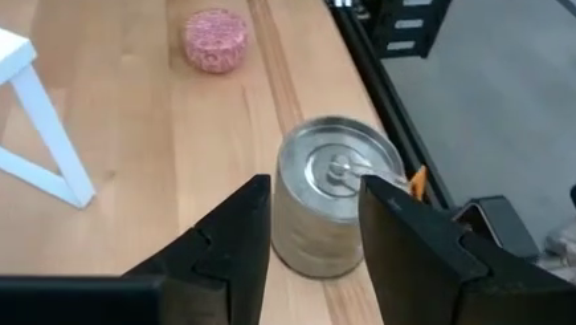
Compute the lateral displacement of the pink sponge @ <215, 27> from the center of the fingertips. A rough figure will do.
3 in left
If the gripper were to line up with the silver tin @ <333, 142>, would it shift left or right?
right
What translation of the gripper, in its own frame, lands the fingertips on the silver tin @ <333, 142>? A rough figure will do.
1 in right, 2 in down and 6 in forward
